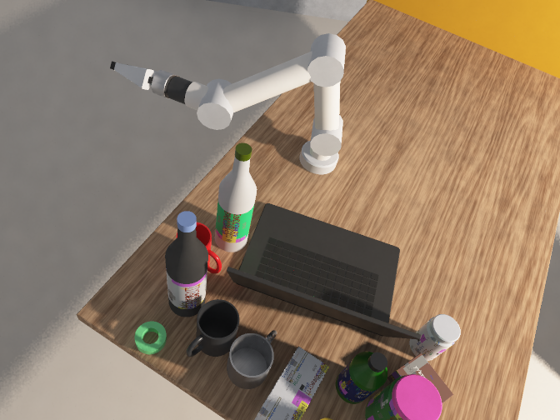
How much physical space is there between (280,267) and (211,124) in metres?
0.359

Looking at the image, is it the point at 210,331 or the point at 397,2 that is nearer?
the point at 210,331

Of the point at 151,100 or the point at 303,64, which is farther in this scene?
the point at 151,100

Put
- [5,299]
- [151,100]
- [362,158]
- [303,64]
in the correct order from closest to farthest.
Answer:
[303,64] < [362,158] < [5,299] < [151,100]

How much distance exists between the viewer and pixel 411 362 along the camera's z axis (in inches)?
35.26

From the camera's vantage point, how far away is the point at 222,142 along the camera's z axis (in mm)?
2276

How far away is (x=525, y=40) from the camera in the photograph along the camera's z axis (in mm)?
1652

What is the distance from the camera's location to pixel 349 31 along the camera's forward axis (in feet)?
5.421

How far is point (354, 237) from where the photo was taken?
109.7 cm

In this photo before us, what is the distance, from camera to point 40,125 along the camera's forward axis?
2.150m

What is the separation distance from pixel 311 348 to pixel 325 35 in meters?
0.666

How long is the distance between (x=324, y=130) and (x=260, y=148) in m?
0.206

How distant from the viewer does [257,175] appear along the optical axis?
117.9 cm

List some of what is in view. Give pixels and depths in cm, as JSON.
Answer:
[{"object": "bottle", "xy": [187, 268], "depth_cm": 76.9}, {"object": "mug", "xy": [217, 326], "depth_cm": 91.9}, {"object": "jar", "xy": [436, 337], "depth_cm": 87.6}]

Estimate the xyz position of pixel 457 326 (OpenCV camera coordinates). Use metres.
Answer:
(0.343, 0.225, 0.889)

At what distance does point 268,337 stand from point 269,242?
252 millimetres

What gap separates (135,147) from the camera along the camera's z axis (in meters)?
2.164

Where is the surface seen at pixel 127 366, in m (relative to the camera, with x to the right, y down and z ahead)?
(-0.536, 0.550, 1.573)
